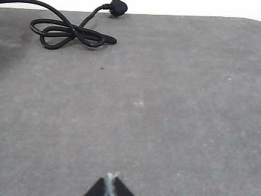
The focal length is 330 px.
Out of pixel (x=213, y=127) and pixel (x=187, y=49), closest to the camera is pixel (x=213, y=127).
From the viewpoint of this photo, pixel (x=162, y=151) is 13.4 inches away.
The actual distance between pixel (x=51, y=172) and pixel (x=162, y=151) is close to 4.5 inches.
